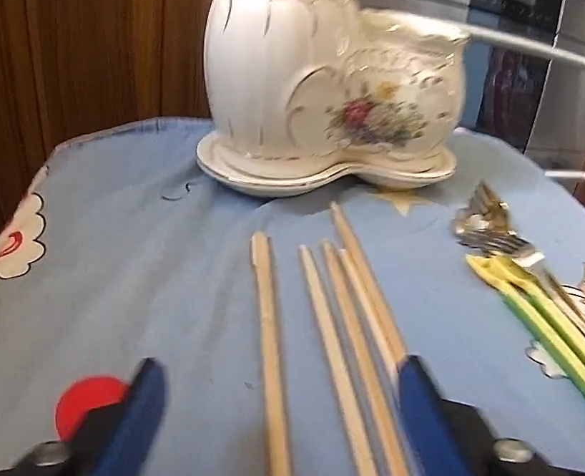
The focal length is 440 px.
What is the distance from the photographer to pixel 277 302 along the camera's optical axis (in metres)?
0.203

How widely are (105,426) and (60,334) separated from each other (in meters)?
0.105

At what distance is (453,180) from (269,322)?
0.717ft

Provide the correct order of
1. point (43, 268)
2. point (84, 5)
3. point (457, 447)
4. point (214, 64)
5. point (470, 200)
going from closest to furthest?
point (457, 447) → point (43, 268) → point (214, 64) → point (470, 200) → point (84, 5)

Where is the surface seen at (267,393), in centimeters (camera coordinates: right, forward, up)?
(-0.9, 15.9, -5.8)

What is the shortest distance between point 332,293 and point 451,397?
3.03 inches

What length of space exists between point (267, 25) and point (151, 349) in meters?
0.165

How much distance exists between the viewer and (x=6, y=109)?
1.356ft

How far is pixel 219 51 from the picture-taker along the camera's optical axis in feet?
0.741

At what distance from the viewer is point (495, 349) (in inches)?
7.47

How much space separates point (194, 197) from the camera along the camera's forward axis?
26.4 centimetres

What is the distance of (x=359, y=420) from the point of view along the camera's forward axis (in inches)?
6.02

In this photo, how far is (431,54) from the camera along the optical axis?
243 mm

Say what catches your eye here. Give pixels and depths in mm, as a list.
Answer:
- white ceramic holder (319, 75): 224 mm
- blue cartoon tablecloth (139, 275): 203 mm
- spoon (490, 232): 262 mm

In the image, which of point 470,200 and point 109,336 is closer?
point 109,336

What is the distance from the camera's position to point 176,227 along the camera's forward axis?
9.35 inches

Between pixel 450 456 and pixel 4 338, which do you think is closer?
pixel 450 456

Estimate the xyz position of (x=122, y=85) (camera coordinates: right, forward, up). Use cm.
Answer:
(-18.9, 44.8, 17.3)
